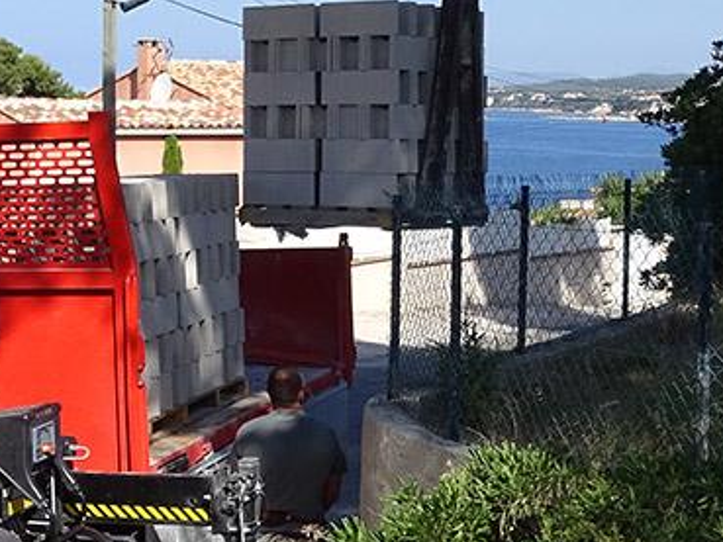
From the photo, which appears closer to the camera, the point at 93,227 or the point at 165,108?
the point at 93,227

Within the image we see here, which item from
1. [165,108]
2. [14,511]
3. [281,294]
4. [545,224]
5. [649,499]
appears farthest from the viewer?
[165,108]

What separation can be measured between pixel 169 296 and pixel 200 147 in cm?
4721

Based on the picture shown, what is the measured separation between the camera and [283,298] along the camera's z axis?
404 inches

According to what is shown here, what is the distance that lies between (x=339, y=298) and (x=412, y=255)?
49.0ft

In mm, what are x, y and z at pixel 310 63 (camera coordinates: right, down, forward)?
(-320, -1266, 10951)

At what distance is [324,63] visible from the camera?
1092 cm

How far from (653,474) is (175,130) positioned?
165ft

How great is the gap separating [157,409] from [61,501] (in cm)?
87

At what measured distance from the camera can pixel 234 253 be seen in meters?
8.83

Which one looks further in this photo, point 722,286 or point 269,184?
point 722,286

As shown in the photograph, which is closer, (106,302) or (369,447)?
(106,302)

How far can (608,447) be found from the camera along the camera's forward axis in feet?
22.6

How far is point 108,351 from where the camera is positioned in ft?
22.5

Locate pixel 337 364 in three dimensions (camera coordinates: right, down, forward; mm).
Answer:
(-137, 533, 10094)

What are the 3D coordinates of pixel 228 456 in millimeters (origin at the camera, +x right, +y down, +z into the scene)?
(-600, 838, 7961)

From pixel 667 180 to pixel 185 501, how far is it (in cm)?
1142

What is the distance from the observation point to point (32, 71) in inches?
2631

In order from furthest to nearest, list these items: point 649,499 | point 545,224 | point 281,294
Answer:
point 545,224 → point 281,294 → point 649,499

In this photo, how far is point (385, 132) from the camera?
35.3ft

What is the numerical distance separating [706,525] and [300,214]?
6.40m

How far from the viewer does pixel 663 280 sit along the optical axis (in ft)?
55.3

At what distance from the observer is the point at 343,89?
1082cm
